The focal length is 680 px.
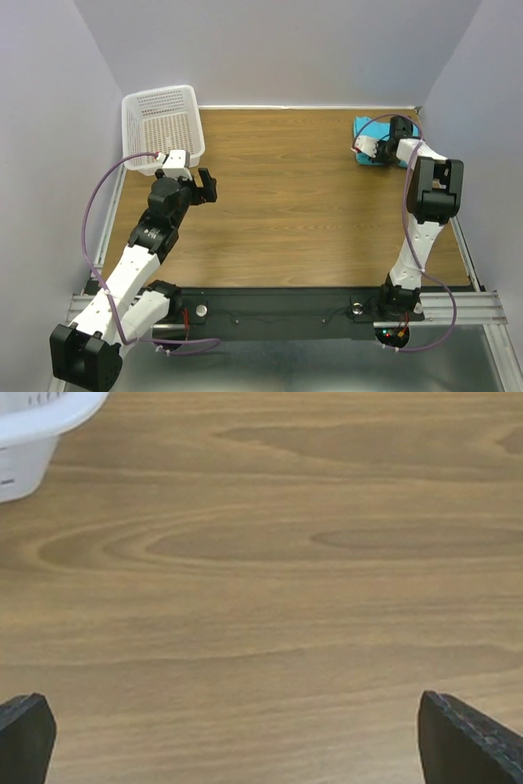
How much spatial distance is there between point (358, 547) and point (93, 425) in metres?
0.17

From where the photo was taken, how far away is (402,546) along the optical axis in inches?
16.05

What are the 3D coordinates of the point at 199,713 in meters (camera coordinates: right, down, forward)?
(-0.031, 0.063, 0.340)

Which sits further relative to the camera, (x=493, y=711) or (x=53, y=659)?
(x=493, y=711)

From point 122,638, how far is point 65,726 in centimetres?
5.3

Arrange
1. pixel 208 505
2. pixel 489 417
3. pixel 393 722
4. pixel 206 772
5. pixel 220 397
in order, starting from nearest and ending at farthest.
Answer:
pixel 206 772
pixel 393 722
pixel 208 505
pixel 220 397
pixel 489 417

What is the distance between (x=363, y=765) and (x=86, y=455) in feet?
0.76

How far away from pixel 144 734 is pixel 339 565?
147 mm

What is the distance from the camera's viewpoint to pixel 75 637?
0.34 m

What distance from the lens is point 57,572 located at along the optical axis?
35.9 cm

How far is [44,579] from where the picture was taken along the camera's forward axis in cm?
35.5

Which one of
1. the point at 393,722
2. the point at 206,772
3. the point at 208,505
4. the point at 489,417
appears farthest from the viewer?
the point at 489,417

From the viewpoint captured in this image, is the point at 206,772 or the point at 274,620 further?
the point at 274,620

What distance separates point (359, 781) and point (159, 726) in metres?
0.10

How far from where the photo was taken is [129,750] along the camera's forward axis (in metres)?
0.33

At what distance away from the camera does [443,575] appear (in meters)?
0.40

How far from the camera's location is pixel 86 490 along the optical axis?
38.3 centimetres

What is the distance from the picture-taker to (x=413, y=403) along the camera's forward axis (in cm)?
45.9

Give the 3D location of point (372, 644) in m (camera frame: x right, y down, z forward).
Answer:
(0.061, 0.031, 0.376)

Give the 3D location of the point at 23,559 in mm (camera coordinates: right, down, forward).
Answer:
(-125, -14, 358)

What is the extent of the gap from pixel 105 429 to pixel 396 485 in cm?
17.8

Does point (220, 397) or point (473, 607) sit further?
point (220, 397)

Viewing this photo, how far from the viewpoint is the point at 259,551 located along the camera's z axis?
38.7 centimetres
